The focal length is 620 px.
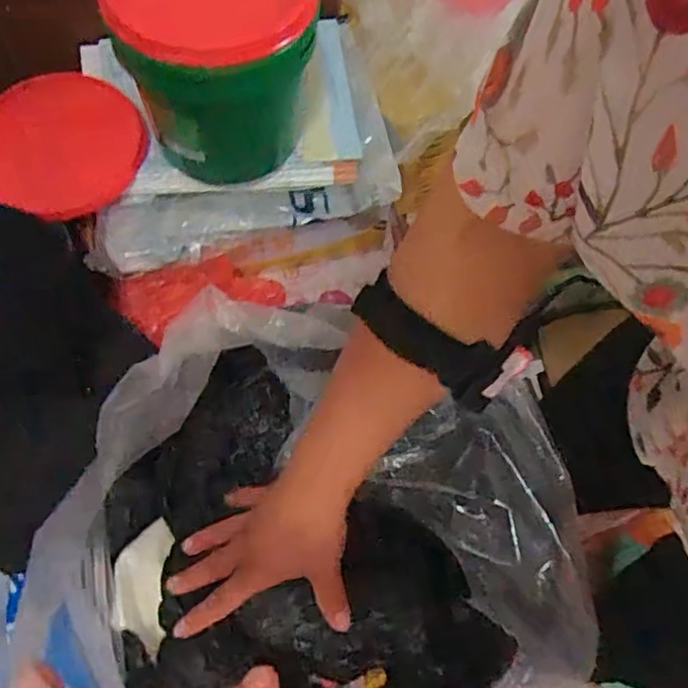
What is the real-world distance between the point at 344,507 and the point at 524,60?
0.285 meters

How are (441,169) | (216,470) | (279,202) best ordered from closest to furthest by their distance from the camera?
1. (216,470)
2. (279,202)
3. (441,169)

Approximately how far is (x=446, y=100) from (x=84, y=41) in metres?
0.459

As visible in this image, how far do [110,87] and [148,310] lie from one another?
26.3 cm

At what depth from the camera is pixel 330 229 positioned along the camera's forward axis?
735 mm

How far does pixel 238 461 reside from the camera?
0.621 meters

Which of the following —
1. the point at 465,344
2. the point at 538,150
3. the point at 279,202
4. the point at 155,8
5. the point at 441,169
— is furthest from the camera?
the point at 441,169

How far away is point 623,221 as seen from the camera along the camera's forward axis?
260mm

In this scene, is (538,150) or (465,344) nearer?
(538,150)

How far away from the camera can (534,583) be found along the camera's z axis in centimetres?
45.3

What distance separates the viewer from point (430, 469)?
18.62 inches

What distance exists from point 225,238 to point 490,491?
1.273 feet

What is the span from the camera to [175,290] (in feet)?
2.345

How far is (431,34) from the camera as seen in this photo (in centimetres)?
76.0

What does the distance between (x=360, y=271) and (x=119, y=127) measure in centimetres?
34.3

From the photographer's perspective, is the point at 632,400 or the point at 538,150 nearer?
the point at 538,150

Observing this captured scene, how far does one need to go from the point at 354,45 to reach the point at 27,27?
0.392 metres

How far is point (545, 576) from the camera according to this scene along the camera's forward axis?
452 mm

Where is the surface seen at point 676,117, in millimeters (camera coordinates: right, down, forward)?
(123, -84, 226)

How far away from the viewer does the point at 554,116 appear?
0.255 meters

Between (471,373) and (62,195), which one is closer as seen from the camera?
(471,373)

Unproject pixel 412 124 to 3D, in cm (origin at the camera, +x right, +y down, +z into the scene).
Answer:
(8.8, -28.0, 77.6)

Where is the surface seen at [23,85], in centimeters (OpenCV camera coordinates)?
(-35.6, -28.7, 66.9)
